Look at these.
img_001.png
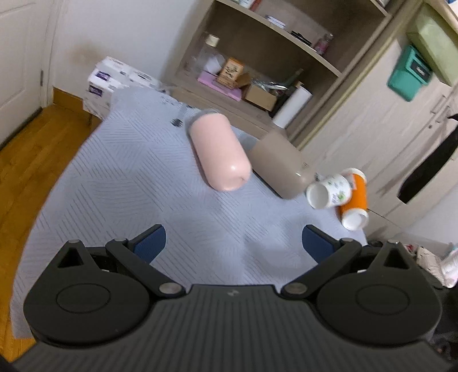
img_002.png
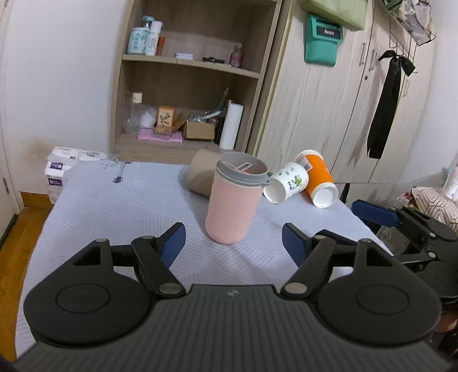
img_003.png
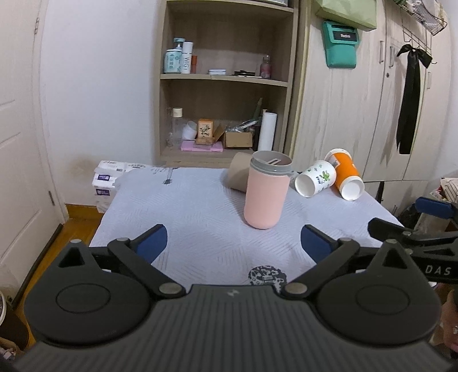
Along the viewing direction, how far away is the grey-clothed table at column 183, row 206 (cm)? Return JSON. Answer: {"result_cm": 36.6}
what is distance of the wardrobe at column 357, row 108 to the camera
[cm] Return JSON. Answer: {"result_cm": 71.6}
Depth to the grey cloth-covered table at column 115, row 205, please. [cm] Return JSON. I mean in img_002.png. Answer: {"result_cm": 28.7}
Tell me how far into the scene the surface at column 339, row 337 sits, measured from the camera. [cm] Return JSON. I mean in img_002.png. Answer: {"result_cm": 3.7}
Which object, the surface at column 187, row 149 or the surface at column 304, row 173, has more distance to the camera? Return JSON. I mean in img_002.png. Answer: {"result": "surface at column 187, row 149"}
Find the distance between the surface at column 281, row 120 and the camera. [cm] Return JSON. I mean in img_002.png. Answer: {"result_cm": 71.0}
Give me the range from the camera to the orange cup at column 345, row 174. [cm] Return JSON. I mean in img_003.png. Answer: {"result_cm": 44.4}
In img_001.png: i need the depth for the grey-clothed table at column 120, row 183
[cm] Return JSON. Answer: {"result_cm": 21.8}
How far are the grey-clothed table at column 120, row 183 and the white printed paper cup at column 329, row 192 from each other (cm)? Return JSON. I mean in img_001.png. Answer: {"result_cm": 34.1}
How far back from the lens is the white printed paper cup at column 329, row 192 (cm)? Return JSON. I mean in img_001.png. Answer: {"result_cm": 36.6}
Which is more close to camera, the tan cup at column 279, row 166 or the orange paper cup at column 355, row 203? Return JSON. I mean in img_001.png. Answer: {"result": "tan cup"}
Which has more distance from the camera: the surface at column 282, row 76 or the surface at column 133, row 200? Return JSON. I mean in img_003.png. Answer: {"result": "surface at column 282, row 76"}
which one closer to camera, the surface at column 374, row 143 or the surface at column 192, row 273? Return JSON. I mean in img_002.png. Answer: {"result": "surface at column 192, row 273"}
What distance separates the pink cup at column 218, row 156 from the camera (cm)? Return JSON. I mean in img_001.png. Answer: {"result_cm": 26.8}
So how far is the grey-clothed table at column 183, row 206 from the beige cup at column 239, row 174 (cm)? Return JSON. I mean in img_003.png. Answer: {"result_cm": 11.9}
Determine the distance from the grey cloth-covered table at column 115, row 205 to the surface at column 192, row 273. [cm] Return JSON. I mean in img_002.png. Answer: {"result_cm": 16.0}
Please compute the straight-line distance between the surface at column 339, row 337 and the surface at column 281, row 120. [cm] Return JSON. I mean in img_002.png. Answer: {"result_cm": 72.8}
